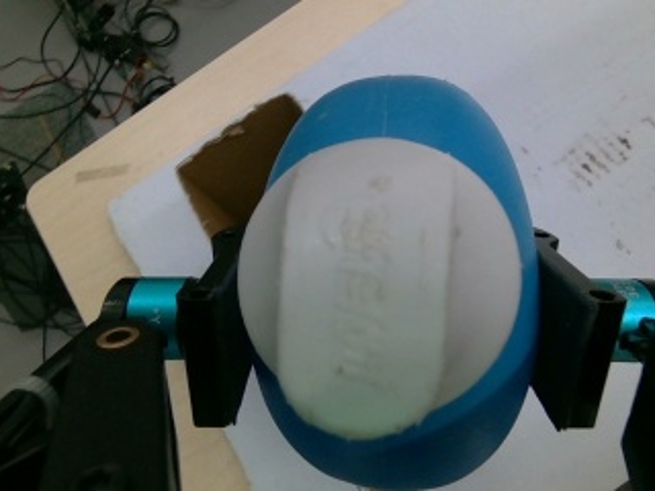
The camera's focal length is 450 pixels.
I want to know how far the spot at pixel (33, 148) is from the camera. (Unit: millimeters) 1313 millimetres
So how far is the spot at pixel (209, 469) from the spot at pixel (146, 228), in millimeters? 255 millimetres
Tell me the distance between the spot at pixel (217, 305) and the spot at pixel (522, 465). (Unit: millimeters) 410 millimetres
